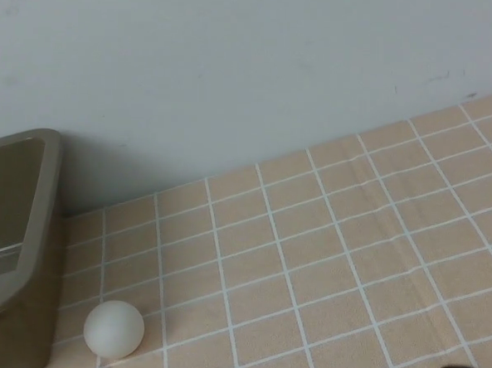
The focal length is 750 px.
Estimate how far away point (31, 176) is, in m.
0.645
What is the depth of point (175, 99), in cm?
64.8
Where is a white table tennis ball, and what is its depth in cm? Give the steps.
Location: (114, 319)
Endpoints: (84, 329), (143, 329)
Size in pixels = 143 - 84 = 59 px
Physical size ≈ 3.9 cm
Distance = focal length · physical size / size in pixels = 750 · 3.9 / 59 = 49.6 cm
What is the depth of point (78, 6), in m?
0.589
